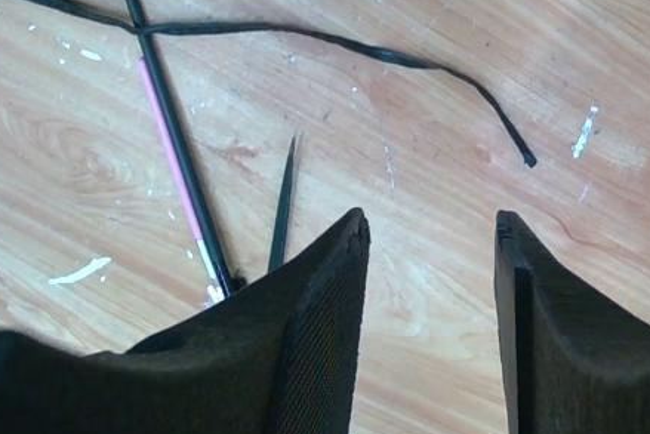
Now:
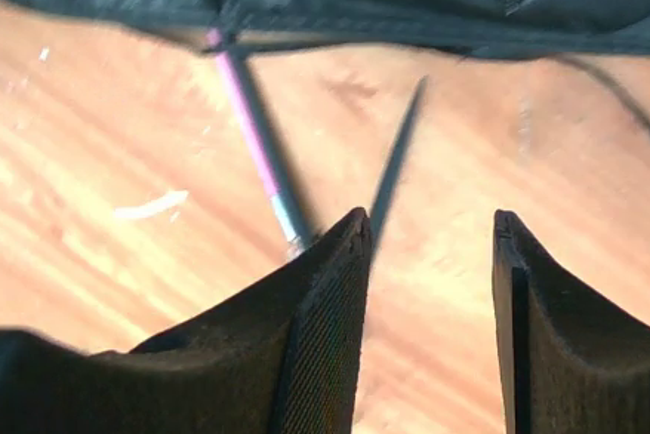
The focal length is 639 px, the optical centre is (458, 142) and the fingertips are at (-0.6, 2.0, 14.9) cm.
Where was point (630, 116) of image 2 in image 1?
[479, 146]
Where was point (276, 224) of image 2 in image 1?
[197, 271]
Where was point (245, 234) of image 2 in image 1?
[167, 286]
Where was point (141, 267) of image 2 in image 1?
[81, 324]
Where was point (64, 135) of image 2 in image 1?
out of view
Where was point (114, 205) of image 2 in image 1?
[48, 275]
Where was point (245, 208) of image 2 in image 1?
[163, 263]
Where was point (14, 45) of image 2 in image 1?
out of view
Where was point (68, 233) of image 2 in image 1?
[12, 303]
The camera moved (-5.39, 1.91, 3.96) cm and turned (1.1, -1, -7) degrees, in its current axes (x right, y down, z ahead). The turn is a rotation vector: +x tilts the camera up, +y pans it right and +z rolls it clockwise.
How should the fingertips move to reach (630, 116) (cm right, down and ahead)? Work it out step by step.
In image 1: (479, 146)
Lens distortion: small
Without the rotation = (479, 146) rotated by (-1.1, 1, 7) degrees = (489, 161)
Disparity in x = 489 - 630 = -141 px
Pixels from centre = 489 - 458 = 31 px
Depth = (focal length * move right - pixels from centre * move ahead) / disparity = (639 * (-5.39) - 31 * 3.96) / (-141) = (-3444.21 - 122.76) / (-141) = -3566.97 / (-141) = 25.3 cm
Right of the camera = (x - centre x) * depth / focal length = (630 - 458) * 25.3 / 639 = 6.8 cm
Down from the camera = (y - centre y) * depth / focal length = (116 - 142) * 25.3 / 639 = -1.0 cm
Offset = (right, down, depth) - fingertips = (6.8, -1.0, 25.3) - (-0.6, 2.0, 14.9) = (7.4, -3.0, 10.4) cm
Between the fingers? no
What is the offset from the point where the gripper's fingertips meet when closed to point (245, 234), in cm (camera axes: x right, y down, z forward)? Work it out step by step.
In image 1: (167, 286)
Lens distortion: small
Without the rotation = (167, 286) rotated by (-1.1, 1, 7) degrees = (163, 262)
Disparity in x = 163 - 245 = -82 px
Pixels from centre = 163 - 458 = -295 px
Depth = (focal length * move right - pixels from centre * move ahead) / disparity = (639 * (-5.39) - (-295) * 3.96) / (-82) = (-3444.21 - (-1168.2)) / (-82) = -2276.01 / (-82) = 27.8 cm
Right of the camera = (x - centre x) * depth / focal length = (245 - 458) * 27.8 / 639 = -9.3 cm
Down from the camera = (y - centre y) * depth / focal length = (234 - 142) * 27.8 / 639 = 4.0 cm
Offset = (right, down, depth) - fingertips = (-9.3, 4.0, 27.8) - (-0.6, 2.0, 14.9) = (-8.7, 2.0, 12.9) cm
Between the fingers? no
